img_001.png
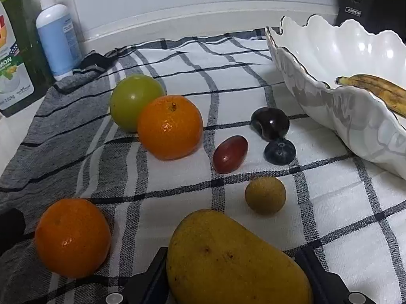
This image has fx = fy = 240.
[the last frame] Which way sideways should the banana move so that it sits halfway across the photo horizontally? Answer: left
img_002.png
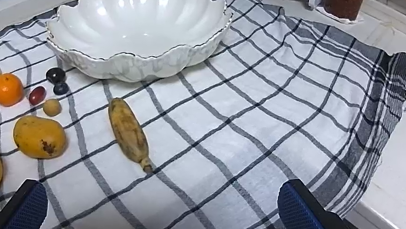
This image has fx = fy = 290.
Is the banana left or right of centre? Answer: left
